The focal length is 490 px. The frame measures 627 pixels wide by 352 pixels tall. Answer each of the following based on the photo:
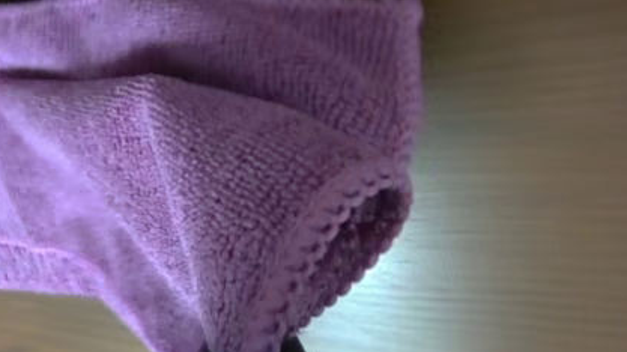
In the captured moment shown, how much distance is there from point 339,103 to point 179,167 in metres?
0.047

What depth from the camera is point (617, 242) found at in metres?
0.158

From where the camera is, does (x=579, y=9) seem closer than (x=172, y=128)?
No

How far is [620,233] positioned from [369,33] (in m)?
0.097

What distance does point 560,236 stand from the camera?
0.161 m

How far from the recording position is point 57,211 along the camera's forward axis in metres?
0.182

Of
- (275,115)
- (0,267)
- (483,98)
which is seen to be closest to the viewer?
(275,115)

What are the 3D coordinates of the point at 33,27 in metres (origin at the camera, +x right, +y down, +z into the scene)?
(-0.096, -0.051, 0.154)

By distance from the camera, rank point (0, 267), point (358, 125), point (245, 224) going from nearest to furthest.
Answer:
point (245, 224) → point (358, 125) → point (0, 267)

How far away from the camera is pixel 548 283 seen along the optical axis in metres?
0.170

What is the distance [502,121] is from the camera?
0.483ft

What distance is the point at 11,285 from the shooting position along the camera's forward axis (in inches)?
8.30

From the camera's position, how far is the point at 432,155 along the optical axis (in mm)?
156

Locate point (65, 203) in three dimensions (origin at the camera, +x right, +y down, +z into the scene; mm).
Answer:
(-97, 11, 179)

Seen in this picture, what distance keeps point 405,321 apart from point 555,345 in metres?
0.049

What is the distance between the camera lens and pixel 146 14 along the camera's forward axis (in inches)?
5.37

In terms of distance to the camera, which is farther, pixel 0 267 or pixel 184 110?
pixel 0 267

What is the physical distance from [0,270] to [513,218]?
21.3 cm

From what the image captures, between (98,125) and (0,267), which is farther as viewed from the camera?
(0,267)

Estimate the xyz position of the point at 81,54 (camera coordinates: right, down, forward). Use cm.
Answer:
(-7.6, -4.0, 15.2)

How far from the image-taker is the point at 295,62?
129 millimetres

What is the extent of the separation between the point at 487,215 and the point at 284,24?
3.42 inches
